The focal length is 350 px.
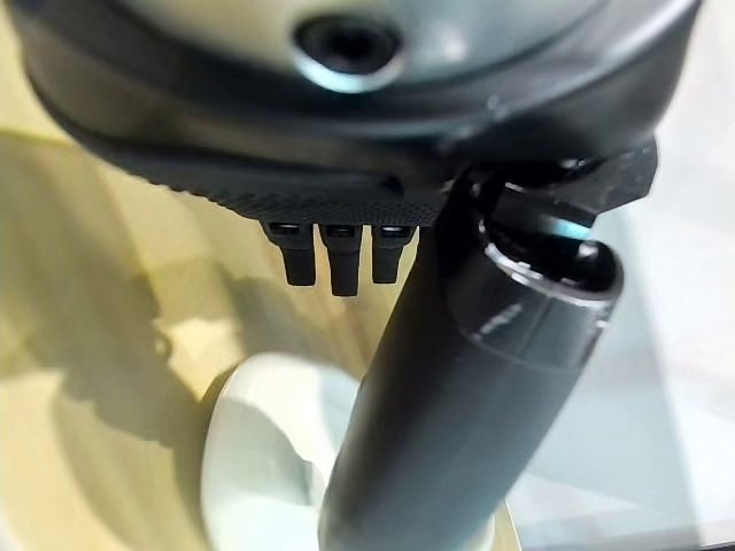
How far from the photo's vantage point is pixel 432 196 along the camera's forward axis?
6.3 cm

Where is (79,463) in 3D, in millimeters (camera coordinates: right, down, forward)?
(-98, 56, 111)

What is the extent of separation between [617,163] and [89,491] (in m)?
0.168

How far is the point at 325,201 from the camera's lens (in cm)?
6.6

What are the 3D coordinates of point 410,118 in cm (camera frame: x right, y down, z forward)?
(0.3, -2.3, 4.7)

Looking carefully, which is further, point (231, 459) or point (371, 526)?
point (231, 459)

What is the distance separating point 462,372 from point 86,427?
0.128 m

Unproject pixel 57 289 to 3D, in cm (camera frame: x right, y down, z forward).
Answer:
(-10.7, 0.0, 11.3)

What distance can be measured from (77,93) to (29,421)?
107 millimetres

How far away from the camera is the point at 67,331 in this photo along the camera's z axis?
114mm

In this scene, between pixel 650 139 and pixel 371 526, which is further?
pixel 371 526

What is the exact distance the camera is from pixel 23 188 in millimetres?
109

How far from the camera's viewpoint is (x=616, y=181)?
0.061 m

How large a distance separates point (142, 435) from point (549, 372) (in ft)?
0.463

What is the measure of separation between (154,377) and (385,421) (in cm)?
10.5

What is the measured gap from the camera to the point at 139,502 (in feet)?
0.404

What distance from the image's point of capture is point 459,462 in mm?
69

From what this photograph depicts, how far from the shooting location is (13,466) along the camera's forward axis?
0.097 meters

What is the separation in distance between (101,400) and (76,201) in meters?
0.069

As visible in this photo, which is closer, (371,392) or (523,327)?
(523,327)

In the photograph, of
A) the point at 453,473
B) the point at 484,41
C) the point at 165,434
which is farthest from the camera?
the point at 165,434

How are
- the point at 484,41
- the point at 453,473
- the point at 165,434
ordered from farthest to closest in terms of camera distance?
the point at 165,434 → the point at 453,473 → the point at 484,41

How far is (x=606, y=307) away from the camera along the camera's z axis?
59 mm
